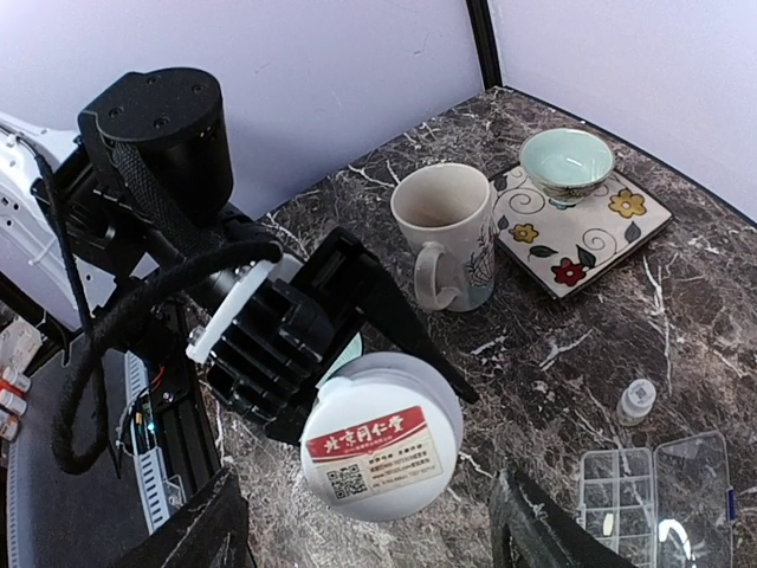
Facing the camera, which way do I nudge the cream mug so it gets nearer the small bottle at 636,401, my right or left?
Left.
To centre the square floral plate at 569,245 in the shot, which way should the camera pan, right or left?
Right.
Should an alarm that triggers when the small bottle at 636,401 is right of the gripper in the camera view stay silent?
No.
If the small bottle at 636,401 and the cream mug were towed in a line straight toward the camera, would the cream mug be in front?
No.
To make the cream mug as far from the camera as the small bottle at 636,401, which way would the cream mug need to move, away from the camera or toward the camera?
Toward the camera.
If the cream mug switched sides relative to the gripper, would it end up on the camera's left?
Yes.
